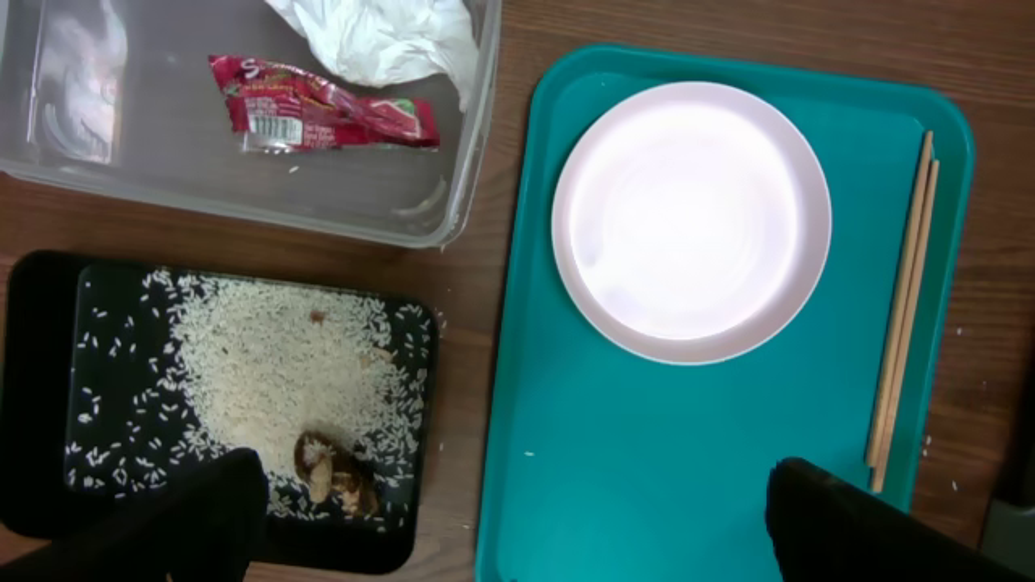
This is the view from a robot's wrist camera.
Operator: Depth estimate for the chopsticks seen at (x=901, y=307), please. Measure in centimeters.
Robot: Estimated at 37.2 centimeters.
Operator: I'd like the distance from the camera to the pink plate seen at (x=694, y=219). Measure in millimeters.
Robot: Looks like 366 millimeters.
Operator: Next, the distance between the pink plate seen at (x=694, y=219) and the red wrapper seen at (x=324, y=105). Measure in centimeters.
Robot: 25.5 centimeters
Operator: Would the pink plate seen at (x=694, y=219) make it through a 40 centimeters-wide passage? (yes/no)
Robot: Yes.
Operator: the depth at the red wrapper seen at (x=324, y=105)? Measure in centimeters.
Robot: The camera is 32.6 centimeters from the red wrapper seen at (x=324, y=105).
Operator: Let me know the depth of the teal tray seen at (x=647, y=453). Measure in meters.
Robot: Its depth is about 0.380 meters.
